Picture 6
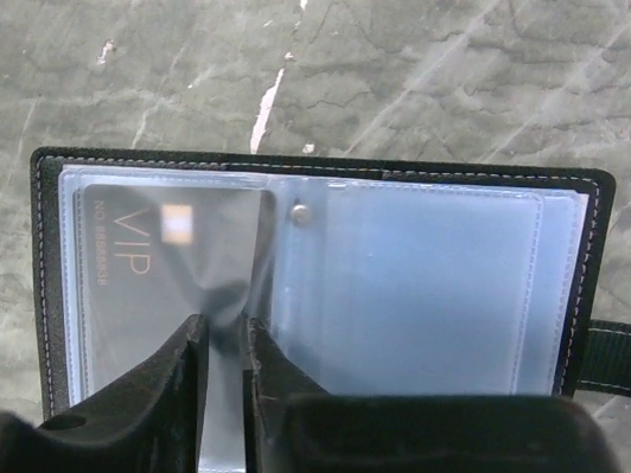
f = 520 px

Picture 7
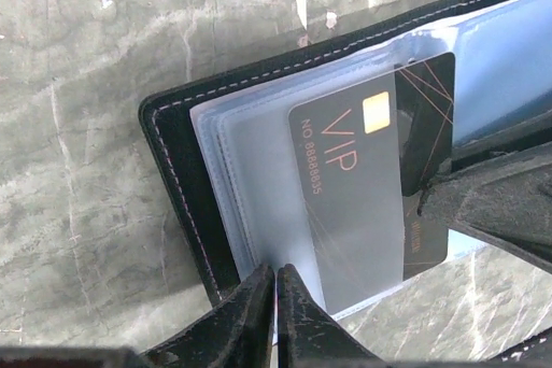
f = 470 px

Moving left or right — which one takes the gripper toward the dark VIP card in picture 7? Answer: Right.
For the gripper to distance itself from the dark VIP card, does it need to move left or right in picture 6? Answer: Right.
